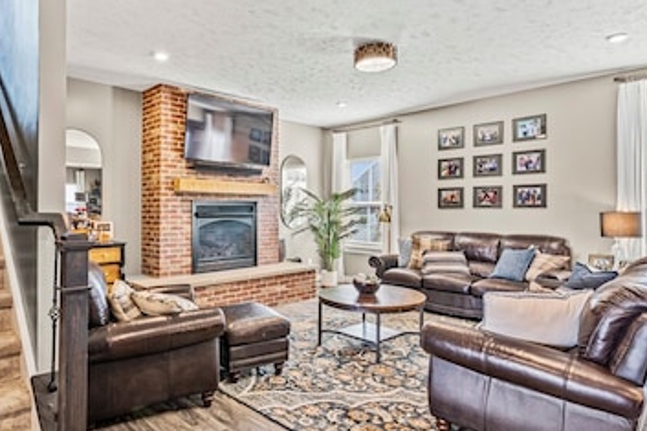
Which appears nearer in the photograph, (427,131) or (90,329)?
(90,329)

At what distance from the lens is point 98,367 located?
2.32 metres

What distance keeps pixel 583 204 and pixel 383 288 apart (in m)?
2.61

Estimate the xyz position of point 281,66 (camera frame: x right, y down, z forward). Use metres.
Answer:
(-0.46, -1.53, 4.51)

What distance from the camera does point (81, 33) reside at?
138 inches

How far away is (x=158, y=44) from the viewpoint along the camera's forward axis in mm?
3794

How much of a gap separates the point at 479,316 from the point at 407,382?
212 centimetres

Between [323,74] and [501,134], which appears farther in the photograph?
[501,134]

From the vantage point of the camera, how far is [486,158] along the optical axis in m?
6.03

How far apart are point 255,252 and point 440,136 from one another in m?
3.07

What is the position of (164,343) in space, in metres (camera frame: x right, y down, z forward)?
(-0.95, 0.75, 2.52)

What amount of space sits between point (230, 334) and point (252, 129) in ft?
11.5

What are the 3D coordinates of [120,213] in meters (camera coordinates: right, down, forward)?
(-2.49, -0.02, 5.12)

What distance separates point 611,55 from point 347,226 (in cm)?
389

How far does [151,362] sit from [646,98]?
524 centimetres

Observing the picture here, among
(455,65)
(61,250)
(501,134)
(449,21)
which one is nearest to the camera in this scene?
(61,250)

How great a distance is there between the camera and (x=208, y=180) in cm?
547

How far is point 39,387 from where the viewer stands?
1.92m

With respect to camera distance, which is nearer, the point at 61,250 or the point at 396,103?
the point at 61,250

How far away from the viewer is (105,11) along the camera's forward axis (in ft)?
10.3

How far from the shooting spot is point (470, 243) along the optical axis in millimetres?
5924

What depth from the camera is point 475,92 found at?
5.75 m

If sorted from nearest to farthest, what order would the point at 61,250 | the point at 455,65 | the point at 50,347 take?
the point at 61,250 < the point at 50,347 < the point at 455,65
